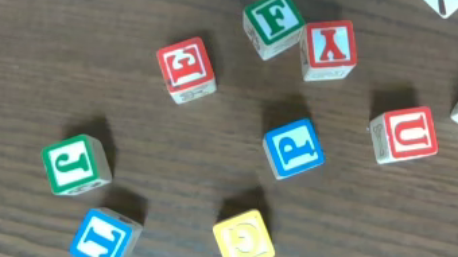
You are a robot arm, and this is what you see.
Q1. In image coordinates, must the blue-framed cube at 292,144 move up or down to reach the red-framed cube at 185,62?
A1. up

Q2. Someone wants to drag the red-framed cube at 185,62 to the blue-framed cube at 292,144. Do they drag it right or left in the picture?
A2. right

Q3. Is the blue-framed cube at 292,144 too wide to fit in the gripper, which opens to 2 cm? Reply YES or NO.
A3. YES.

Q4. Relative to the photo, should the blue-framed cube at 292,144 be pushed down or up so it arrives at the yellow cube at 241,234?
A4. down

